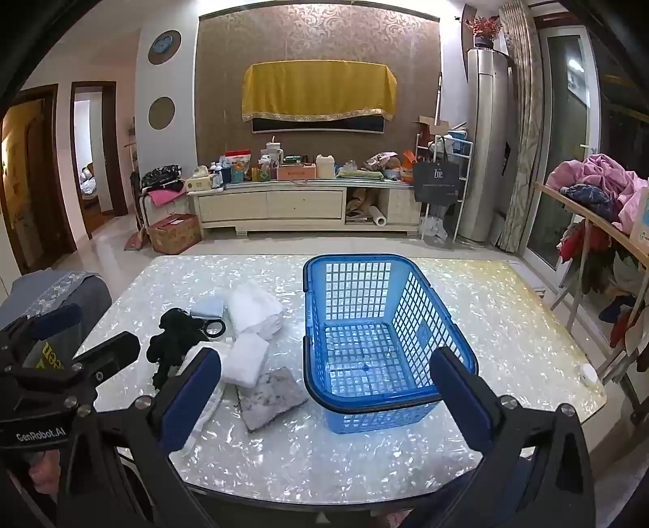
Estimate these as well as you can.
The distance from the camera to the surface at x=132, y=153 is 7.5 feet.
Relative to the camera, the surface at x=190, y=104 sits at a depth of 4.8 feet.
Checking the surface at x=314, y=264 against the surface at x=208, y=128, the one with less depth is the surface at x=314, y=264.
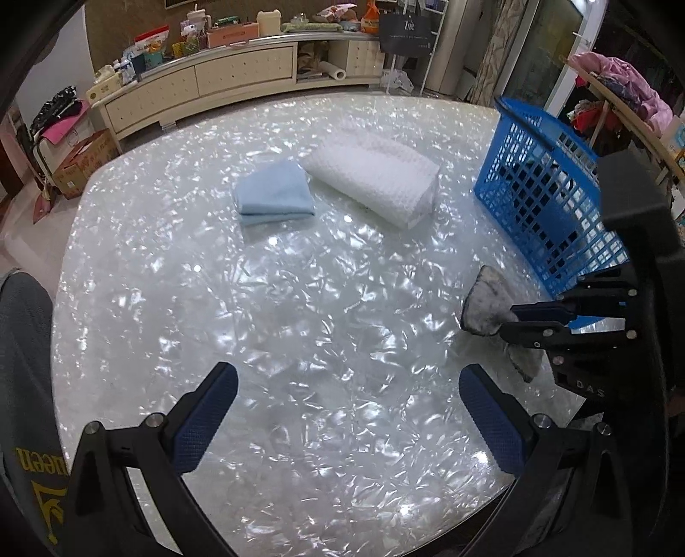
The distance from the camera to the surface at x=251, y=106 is 3.7 feet.
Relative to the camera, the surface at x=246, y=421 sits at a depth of 0.5 feet.
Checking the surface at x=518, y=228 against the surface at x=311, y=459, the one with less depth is the surface at x=311, y=459.
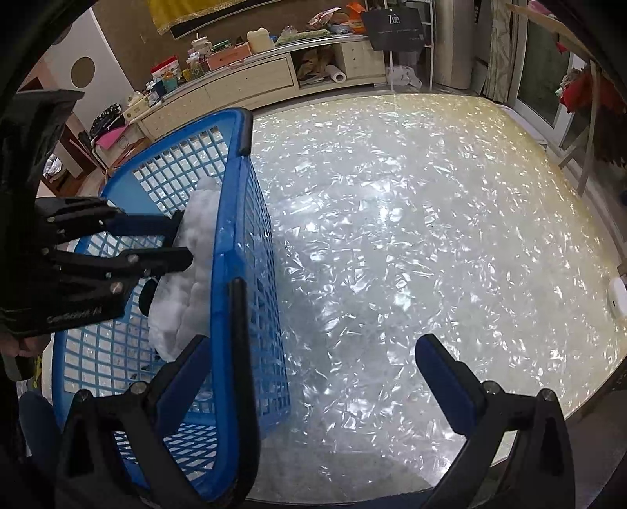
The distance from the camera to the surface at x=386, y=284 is 0.7 feet.
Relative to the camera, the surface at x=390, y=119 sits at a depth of 1.1 feet.
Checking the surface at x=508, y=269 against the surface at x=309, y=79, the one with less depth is the surface at x=508, y=269.
